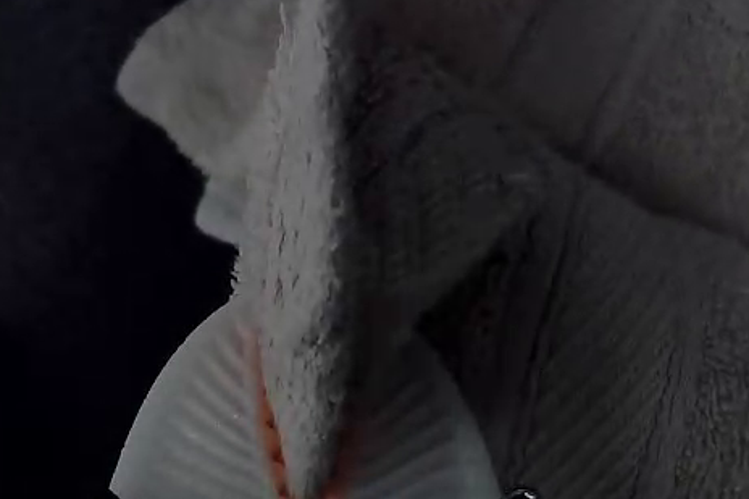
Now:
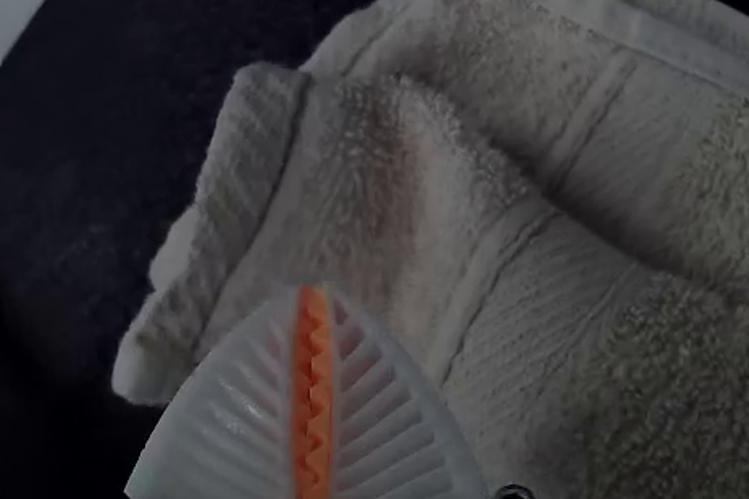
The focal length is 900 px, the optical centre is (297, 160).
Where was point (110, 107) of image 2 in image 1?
[1, 60]
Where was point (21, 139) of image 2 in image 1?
out of view
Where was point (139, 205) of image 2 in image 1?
[39, 145]
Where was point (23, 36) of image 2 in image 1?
out of view
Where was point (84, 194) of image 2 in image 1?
out of view
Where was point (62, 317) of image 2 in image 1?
out of view
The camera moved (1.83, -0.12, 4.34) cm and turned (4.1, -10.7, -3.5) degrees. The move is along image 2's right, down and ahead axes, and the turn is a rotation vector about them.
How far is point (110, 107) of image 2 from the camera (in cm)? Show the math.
In image 1: (1, 60)
Lens distortion: too large to triangulate
Depth: about 35.8 cm
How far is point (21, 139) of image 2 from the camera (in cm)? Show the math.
In image 1: out of view, so can't triangulate
Depth: about 40.9 cm
